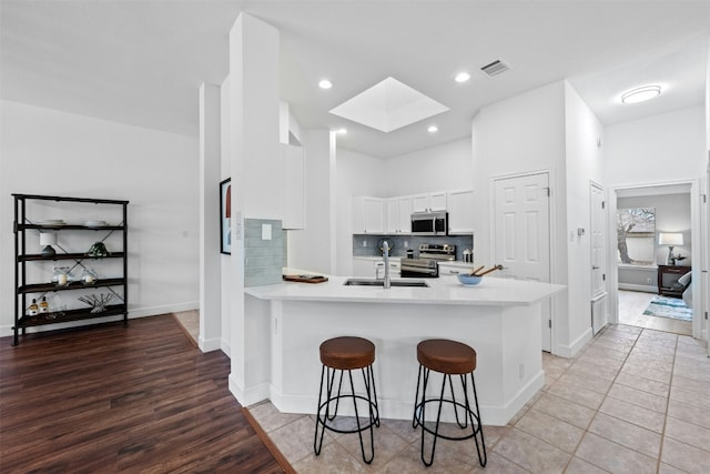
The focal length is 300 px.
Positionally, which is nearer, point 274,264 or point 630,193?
point 274,264

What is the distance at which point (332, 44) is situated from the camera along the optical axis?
105 inches

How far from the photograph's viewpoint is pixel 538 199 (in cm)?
346

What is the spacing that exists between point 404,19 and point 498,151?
2.10 meters

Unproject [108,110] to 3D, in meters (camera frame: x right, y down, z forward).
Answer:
(-3.36, -1.72, 4.12)

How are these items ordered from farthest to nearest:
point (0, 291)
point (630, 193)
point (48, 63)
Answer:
point (630, 193) → point (0, 291) → point (48, 63)

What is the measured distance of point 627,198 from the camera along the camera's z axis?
7375mm

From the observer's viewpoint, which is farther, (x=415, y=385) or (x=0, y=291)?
(x=0, y=291)

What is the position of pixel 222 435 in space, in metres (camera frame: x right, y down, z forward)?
(-0.88, 1.32, 2.02)

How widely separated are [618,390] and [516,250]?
5.24 feet

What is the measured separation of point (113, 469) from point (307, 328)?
132 cm

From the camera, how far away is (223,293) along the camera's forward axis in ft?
10.5

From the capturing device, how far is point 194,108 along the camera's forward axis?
4.06 meters

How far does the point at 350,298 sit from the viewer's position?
6.57 feet

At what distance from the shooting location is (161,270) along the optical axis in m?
4.96

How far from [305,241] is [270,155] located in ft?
7.75

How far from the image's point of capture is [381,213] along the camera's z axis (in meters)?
6.08

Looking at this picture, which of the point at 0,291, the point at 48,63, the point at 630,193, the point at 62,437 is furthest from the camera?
the point at 630,193

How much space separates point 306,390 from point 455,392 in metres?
1.08

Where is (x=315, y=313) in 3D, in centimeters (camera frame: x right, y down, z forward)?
(-29, 57, 224)

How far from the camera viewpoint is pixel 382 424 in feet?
6.93

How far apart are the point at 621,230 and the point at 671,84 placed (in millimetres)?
5482

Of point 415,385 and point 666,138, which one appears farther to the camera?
point 666,138
